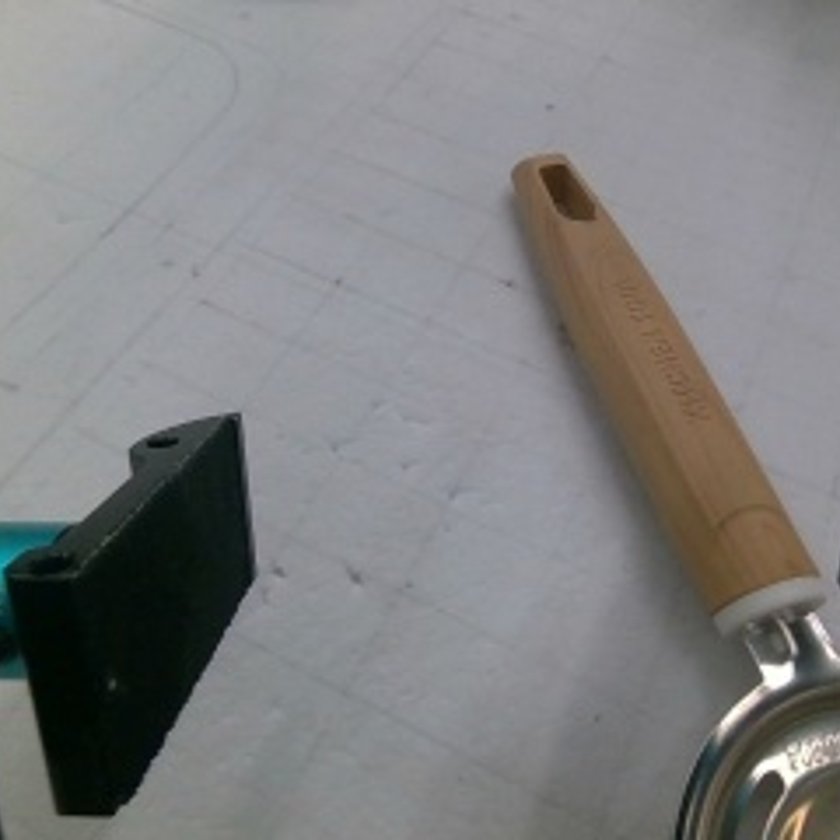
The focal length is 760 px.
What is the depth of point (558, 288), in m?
0.172
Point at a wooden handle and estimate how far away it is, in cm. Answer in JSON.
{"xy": [733, 533], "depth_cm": 13.1}
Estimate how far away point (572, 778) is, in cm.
12.5
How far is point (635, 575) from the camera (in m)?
0.145
